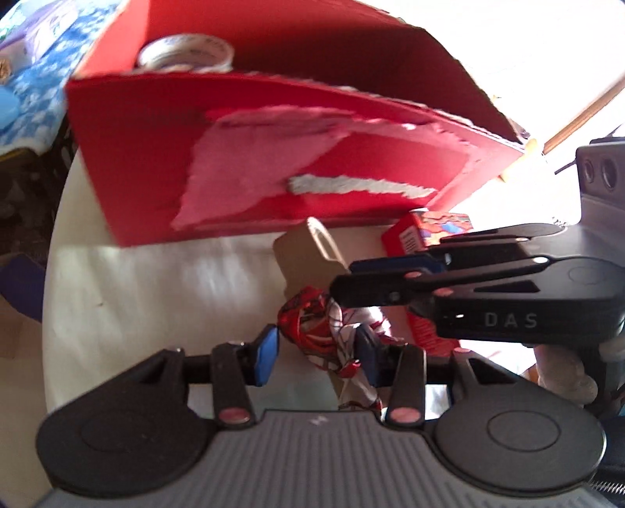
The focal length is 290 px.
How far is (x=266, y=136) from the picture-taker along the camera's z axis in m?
0.122

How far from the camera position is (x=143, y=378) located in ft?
0.232

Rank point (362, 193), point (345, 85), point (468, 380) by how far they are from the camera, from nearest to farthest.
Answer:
point (468, 380)
point (362, 193)
point (345, 85)

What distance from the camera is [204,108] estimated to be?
9.6 cm

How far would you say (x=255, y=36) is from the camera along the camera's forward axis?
8.78 inches

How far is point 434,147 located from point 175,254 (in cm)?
18.6

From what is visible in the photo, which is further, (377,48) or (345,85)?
(345,85)

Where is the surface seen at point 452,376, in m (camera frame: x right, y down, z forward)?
(0.043, 0.039, 0.084)

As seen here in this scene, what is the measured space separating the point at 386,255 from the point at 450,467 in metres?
0.224

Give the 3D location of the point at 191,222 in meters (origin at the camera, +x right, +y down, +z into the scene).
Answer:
(-0.084, -0.024, 0.171)

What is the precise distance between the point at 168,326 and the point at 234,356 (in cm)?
9.9

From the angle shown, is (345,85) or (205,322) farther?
(345,85)

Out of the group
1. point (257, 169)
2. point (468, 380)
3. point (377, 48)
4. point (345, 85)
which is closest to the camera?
point (468, 380)

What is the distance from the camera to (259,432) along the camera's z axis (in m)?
0.053

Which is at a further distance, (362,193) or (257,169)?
(362,193)

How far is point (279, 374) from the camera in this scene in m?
0.183

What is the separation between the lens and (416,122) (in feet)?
0.445

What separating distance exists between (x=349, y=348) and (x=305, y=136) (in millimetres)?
104

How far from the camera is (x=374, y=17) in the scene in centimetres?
22.7

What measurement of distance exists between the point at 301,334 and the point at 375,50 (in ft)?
1.047

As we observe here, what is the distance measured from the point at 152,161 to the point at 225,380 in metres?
0.102

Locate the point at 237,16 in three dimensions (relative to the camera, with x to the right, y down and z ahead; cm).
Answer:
(-8.0, -23.0, 19.4)

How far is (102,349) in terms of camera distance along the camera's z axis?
5.46 inches
